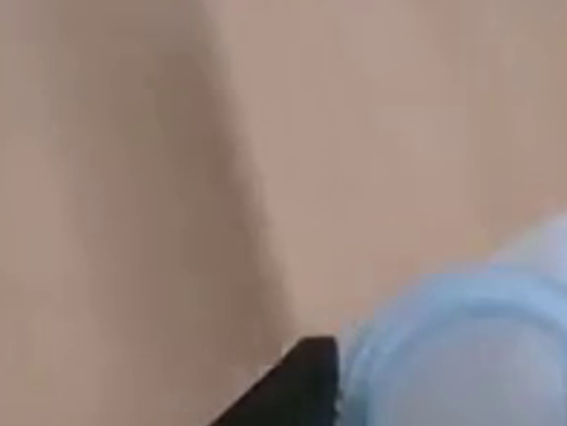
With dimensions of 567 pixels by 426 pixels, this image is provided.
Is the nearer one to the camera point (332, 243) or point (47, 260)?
point (332, 243)

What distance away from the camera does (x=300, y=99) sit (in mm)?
262

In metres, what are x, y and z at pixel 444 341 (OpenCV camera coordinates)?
(0.017, 0.013, 0.096)

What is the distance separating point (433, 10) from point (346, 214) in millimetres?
70

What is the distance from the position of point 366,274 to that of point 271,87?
5.8cm

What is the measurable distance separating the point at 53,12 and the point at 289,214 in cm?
20.4

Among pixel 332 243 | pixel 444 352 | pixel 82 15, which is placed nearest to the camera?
pixel 444 352

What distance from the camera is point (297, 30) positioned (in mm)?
267

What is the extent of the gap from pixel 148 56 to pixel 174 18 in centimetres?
2.2

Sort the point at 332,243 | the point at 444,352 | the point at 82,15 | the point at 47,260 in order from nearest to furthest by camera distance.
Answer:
the point at 444,352 < the point at 332,243 < the point at 47,260 < the point at 82,15

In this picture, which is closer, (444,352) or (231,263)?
(444,352)

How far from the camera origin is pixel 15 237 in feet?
1.253

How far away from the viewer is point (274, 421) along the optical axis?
0.085 metres

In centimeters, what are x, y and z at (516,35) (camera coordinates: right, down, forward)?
(7.1, -5.4, 28.2)

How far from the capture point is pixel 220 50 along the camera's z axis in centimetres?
26.1

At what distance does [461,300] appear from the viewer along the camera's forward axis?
3.83 inches

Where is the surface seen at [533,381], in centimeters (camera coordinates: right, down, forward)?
(2.6, 1.7, 9.5)

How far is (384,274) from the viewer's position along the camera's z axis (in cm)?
25.4

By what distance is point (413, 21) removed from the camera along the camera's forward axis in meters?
0.276

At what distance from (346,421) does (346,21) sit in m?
0.192

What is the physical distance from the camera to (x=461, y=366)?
0.314ft

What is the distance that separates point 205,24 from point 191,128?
5.87 inches

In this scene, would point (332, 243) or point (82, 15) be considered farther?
point (82, 15)
